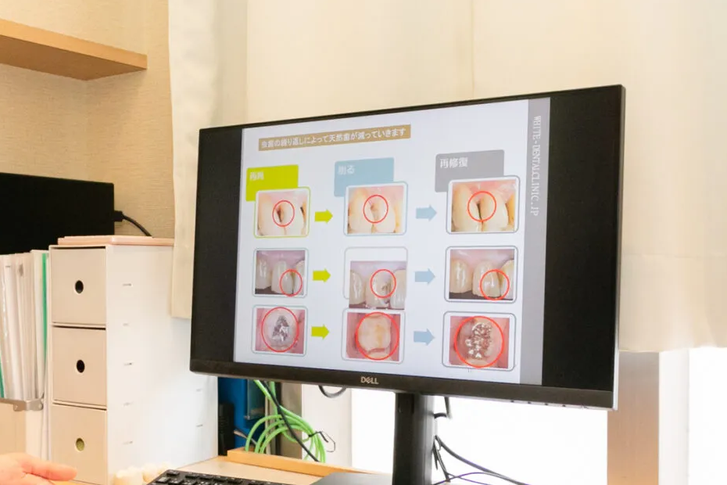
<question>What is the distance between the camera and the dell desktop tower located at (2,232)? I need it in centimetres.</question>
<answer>Somewhere near 162.8 centimetres.</answer>
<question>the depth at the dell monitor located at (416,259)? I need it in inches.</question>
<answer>I'd say 49.9 inches.</answer>
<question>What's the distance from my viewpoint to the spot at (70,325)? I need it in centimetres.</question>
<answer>Approximately 149.1 centimetres.</answer>
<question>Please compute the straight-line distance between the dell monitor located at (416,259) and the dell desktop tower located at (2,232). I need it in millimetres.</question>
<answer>That's roughly 646 millimetres.</answer>
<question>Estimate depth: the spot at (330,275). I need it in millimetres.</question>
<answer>Roughly 1330 millimetres.</answer>
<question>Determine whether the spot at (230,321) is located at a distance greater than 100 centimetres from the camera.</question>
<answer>Yes</answer>
